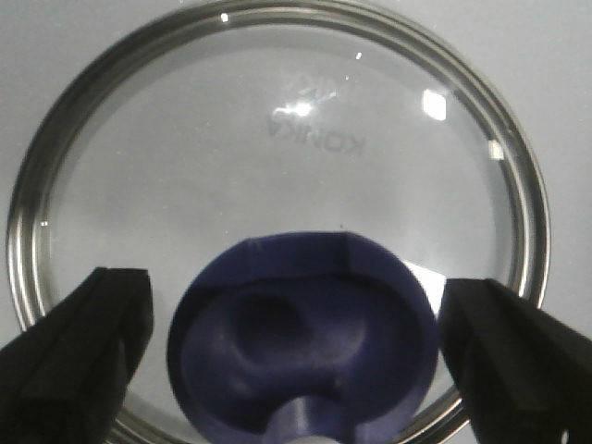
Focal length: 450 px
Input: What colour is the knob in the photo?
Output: Dark blue
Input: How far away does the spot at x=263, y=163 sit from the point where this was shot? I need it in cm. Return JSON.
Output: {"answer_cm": 15.2}
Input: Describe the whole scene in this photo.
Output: A round, clear lid with a shiny metallic rim is seen from above against a plain grey surface. A glossy dark blue knob stands near the bottom of the view, with a dark gripper finger on either side of it. Faint lettering and bright light reflections show on the clear part of the lid.
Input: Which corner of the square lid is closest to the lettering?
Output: None; the lid is round, not square.
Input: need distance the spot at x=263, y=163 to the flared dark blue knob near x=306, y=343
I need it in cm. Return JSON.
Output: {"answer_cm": 6.6}
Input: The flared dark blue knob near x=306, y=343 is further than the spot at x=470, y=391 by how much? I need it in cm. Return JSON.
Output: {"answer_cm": 2.0}
